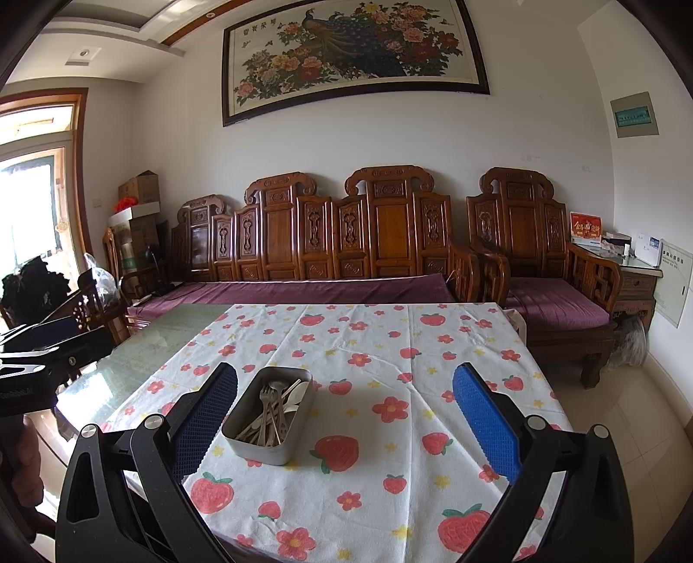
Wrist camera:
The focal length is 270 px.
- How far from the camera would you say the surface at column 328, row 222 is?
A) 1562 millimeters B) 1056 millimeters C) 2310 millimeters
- A
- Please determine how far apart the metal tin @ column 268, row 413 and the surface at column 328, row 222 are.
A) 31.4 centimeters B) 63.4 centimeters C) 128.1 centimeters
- C
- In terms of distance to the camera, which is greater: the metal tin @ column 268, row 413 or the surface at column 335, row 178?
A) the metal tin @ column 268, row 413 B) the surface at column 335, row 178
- B
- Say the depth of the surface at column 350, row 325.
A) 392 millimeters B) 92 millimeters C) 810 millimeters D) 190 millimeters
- C
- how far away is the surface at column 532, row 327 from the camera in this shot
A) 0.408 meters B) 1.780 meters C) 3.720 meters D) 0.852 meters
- D
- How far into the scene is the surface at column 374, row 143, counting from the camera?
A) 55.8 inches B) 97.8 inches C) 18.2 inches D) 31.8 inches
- A
